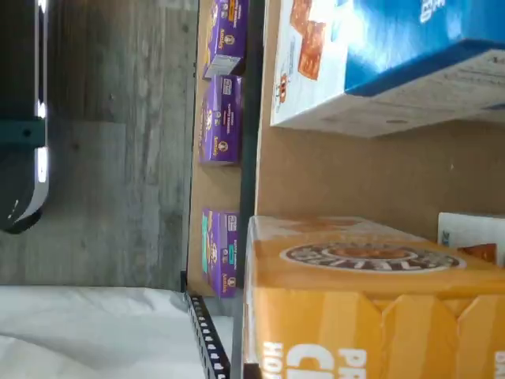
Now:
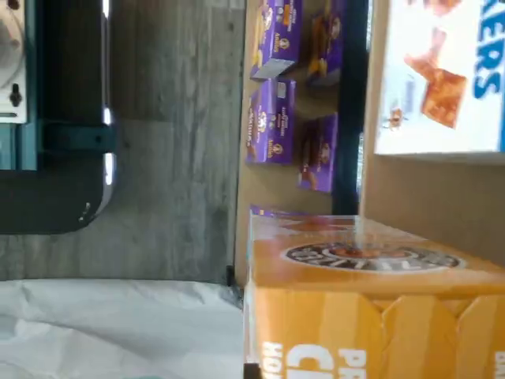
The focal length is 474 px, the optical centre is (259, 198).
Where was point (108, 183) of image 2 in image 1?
[41, 181]
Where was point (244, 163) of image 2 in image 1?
[197, 165]
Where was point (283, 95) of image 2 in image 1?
[229, 92]
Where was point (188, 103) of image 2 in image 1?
[141, 104]
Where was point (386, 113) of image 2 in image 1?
[277, 80]
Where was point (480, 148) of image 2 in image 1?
[333, 95]
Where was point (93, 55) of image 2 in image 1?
[24, 46]
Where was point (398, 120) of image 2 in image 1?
[284, 85]
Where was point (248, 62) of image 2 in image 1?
[201, 62]
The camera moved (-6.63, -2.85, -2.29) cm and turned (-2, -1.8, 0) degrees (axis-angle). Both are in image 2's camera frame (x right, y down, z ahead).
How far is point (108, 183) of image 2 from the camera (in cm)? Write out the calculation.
Same point in image 1: (41, 181)
Lens distortion: small
With the camera's turn undone = (41, 181) rotated by (2, 1.8, 0) degrees = (58, 165)
Disparity in x = 58 - 108 = -50 px
Pixels from centre = 58 - 259 = -201 px
Depth = (focal length * move right - pixels from centre * move ahead) / disparity = (474 * (-6.63) - (-201) * (-2.29)) / (-50) = (-3142.62 - 460.29) / (-50) = -3602.91 / (-50) = 72.1 cm
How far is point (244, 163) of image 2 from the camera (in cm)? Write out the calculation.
Same point in image 1: (197, 165)
Lens distortion: small
With the camera's turn undone = (197, 165) rotated by (2, 1.8, 0) degrees = (212, 148)
Disparity in x = 212 - 244 = -32 px
Pixels from centre = 212 - 259 = -47 px
Depth = (focal length * move right - pixels from centre * move ahead) / disparity = (474 * (-6.63) - (-47) * (-2.29)) / (-32) = (-3142.62 - 107.63) / (-32) = -3250.25 / (-32) = 101.6 cm
